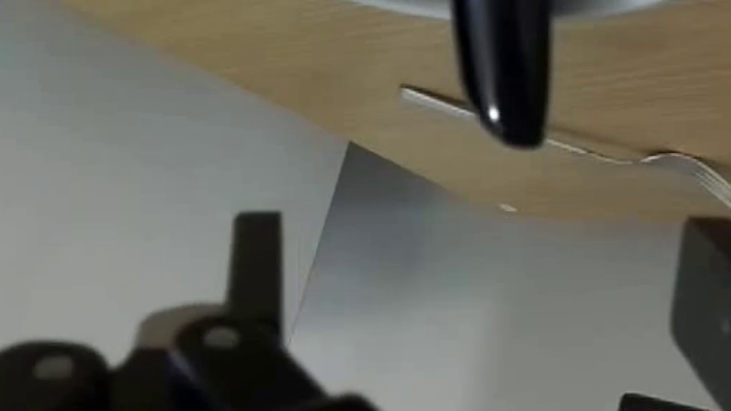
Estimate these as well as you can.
### How far away from the viewer does the surface at x=97, y=381 sit (inches)? Digits only.
4.5

### Depth reading at the surface at x=724, y=68 (inches)? Digits only.
17.1

### Going by depth from the camera, is the surface at x=672, y=250 the nearer one relative to the surface at x=271, y=407? (yes/no)
No.

### Need depth of the surface at x=614, y=189 from the camera. Measure in inches. Digits only.
25.8

